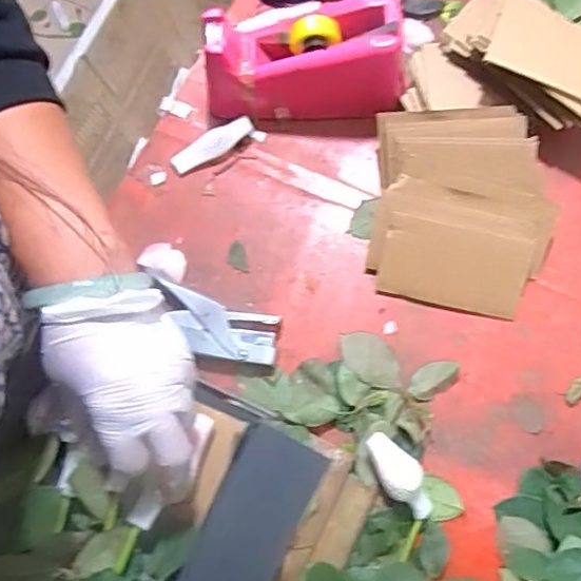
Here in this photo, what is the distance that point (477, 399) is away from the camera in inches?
22.38

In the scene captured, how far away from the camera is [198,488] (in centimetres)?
45.1

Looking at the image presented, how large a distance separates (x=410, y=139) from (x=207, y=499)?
0.376m

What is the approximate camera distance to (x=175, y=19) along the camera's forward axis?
4.679 feet

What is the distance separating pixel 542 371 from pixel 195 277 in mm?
354

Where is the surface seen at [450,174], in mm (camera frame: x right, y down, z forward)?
(159, -114, 580)

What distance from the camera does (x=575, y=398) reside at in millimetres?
553

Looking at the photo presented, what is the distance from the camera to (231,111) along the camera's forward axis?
637 mm

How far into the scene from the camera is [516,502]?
539 millimetres

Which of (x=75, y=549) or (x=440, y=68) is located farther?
(x=440, y=68)

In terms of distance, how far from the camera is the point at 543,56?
55.7cm

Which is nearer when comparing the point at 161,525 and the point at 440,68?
the point at 161,525

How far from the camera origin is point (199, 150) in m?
0.644

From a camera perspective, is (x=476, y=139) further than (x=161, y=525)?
Yes

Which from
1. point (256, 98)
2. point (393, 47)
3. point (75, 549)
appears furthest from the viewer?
point (256, 98)

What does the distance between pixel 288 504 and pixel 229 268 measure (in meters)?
0.304

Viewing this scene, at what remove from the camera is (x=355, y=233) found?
2.017ft

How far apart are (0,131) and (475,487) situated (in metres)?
0.468

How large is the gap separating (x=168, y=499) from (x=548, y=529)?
32.4 centimetres

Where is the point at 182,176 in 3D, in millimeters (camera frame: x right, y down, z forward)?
(-108, -119, 648)

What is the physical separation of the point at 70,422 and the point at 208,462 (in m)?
0.101

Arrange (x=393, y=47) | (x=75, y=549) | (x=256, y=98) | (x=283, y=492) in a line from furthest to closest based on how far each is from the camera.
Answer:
(x=256, y=98) > (x=393, y=47) > (x=75, y=549) > (x=283, y=492)

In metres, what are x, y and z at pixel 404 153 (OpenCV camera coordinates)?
(0.114, -0.135, 0.589)
